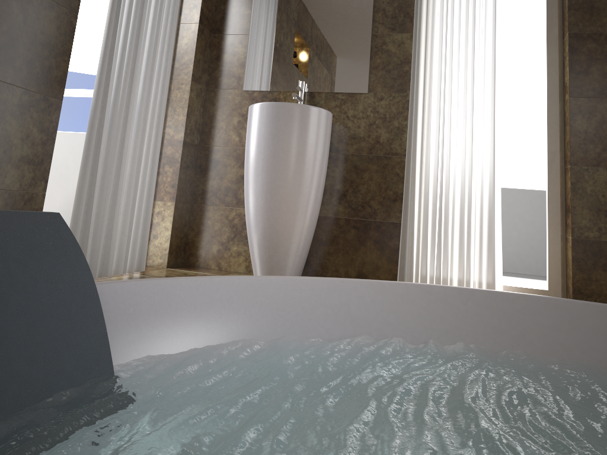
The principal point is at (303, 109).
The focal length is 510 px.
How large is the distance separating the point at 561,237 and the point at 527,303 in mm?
1540

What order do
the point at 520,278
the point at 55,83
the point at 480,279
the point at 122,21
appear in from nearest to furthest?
the point at 55,83, the point at 122,21, the point at 480,279, the point at 520,278

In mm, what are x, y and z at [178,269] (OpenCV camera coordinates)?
(-691, 880, 2823)

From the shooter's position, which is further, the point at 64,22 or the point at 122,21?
the point at 122,21

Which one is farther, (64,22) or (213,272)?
(213,272)

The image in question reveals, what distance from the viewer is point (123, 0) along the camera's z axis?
230 centimetres

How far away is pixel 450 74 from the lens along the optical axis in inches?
110

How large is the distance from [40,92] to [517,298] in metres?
1.72

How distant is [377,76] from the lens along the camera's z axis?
2.95m

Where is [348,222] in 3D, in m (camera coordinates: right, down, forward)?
(0.25, 0.62, 2.82)

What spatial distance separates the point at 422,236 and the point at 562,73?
1.18 meters

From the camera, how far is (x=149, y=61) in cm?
249

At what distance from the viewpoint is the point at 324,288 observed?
129 centimetres

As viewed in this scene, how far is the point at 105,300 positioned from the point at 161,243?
201 cm

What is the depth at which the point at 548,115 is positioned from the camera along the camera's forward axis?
277cm

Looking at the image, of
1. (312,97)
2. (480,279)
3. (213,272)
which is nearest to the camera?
(480,279)

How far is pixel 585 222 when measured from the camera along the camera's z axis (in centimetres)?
253

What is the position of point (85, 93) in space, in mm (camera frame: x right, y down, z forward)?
(-1301, -95, 3060)

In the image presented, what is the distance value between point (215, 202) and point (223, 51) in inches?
37.0

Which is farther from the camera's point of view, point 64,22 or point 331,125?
point 331,125

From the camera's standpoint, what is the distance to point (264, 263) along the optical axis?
253 cm

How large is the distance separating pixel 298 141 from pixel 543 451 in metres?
1.92

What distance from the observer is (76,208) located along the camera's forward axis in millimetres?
2028
